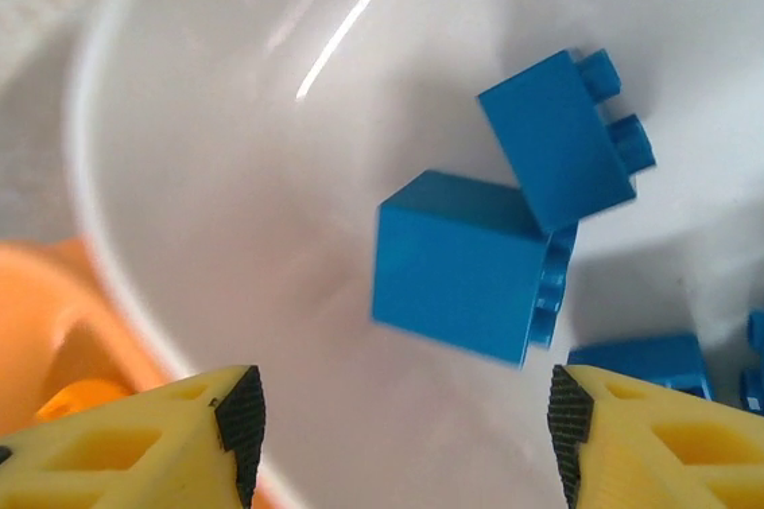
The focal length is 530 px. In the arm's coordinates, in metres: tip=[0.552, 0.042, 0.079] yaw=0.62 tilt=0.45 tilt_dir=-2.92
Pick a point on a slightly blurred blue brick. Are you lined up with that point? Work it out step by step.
Slightly blurred blue brick: pixel (465, 268)
Going straight down, the gripper lands at: (464, 310)
Offset right in the picture ~ 0.000 m
Offset up in the picture ~ 0.010 m
Picture right, in the arm's axes = (cos(yaw), sin(yaw)) = (cos(0.62), sin(0.62)) = (0.814, 0.581)
Picture up, in the arm's axes = (-sin(yaw), cos(yaw)) = (-0.581, 0.814)
Move = offset right * picture right + offset up * picture up = 0.000 * (0.814, 0.581) + 0.010 * (-0.581, 0.814) = (-0.006, 0.008) m
Target = tip + move = (0.552, 0.042) + (-0.006, 0.008) = (0.546, 0.050) m
Length of the move = sqrt((-0.006)**2 + 0.008**2) = 0.010 m
Lined up (within 0.02 m)? 0.010 < 0.02, so yes
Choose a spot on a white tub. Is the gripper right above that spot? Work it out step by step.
White tub: pixel (163, 92)
Going straight down, the gripper lands at: (464, 310)
Offset right in the picture ~ -0.061 m
Offset up in the picture ~ 0.049 m
Picture right, in the arm's axes = (cos(yaw), sin(yaw)) = (cos(0.62), sin(0.62)) = (0.814, 0.581)
Picture up, in the arm's axes = (-sin(yaw), cos(yaw)) = (-0.581, 0.814)
Move = offset right * picture right + offset up * picture up = -0.061 * (0.814, 0.581) + 0.049 * (-0.581, 0.814) = (-0.078, 0.004) m
Target = tip + move = (0.552, 0.042) + (-0.078, 0.004) = (0.474, 0.046) m
Length of the move = sqrt((-0.078)**2 + 0.004**2) = 0.078 m
Lined up (within 0.02 m)? 0.078 >= 0.02, so no
